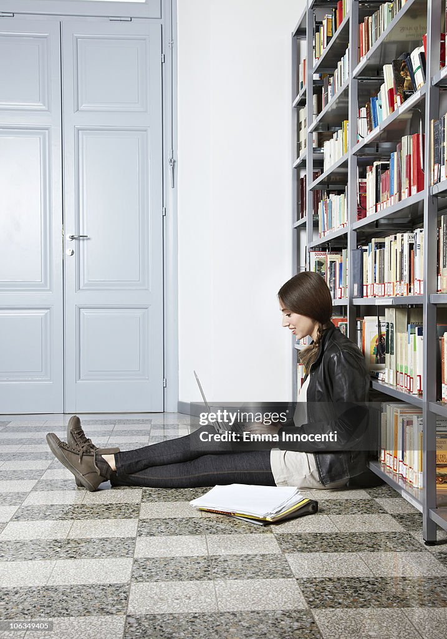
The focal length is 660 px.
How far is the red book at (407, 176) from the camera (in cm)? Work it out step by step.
Opposite edges: (408, 154), (406, 198)
True size ≈ 16.1 cm
Size in the image = √((408 - 406)² + (198 - 154)²) = 44 px
Distance = focal length × true size / size in the image = 660 × 16.1 / 44 = 241.5 cm
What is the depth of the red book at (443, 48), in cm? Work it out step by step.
Opposite edges: (443, 33), (443, 67)
True size ≈ 10.9 cm
Size in the image = 67 - 33 = 34 px
Distance = focal length × true size / size in the image = 660 × 10.9 / 34 = 211.6 cm
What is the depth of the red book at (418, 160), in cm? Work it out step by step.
Opposite edges: (417, 134), (418, 192)
True size ≈ 20.6 cm
Size in the image = √((418 - 417)² + (192 - 134)²) = 58 px
Distance = focal length × true size / size in the image = 660 × 20.6 / 58 = 234.4 cm
